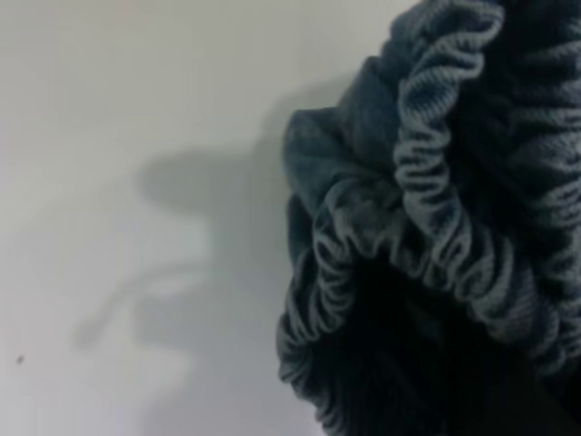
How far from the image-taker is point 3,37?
28.5 centimetres

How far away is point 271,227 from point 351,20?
0.125 metres

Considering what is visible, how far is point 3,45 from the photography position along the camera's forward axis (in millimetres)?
284

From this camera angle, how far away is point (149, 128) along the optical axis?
0.284 m

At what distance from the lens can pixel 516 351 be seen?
0.106 metres

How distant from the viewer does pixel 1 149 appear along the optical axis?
277 mm

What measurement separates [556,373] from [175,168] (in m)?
0.220

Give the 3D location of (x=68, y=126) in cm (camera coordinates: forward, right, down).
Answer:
(28.1, -11.4, -4.9)

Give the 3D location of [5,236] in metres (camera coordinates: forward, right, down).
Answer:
(0.272, -0.141, 0.006)

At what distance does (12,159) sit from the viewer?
0.276m

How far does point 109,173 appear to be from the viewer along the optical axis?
28.0 centimetres

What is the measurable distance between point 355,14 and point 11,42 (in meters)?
0.181

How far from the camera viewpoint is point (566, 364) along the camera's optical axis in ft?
0.334

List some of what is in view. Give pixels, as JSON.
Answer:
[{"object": "ruched waistband", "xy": [436, 209]}]

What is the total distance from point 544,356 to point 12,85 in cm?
27.5
